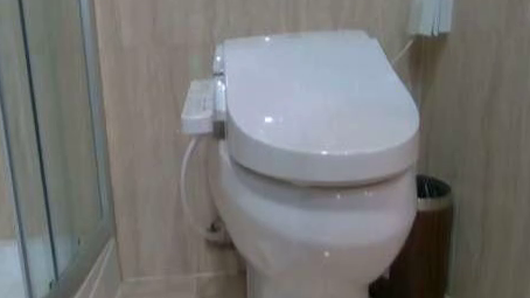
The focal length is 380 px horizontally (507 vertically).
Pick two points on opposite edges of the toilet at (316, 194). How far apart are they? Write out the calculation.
Physical size ≈ 39.2 cm
Opposite edges: (213, 196), (415, 193)
Size in pixels = √((415 - 213)² + (196 - 193)²) = 202 px
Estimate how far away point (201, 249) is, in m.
1.35
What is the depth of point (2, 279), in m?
1.18
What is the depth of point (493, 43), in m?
0.94
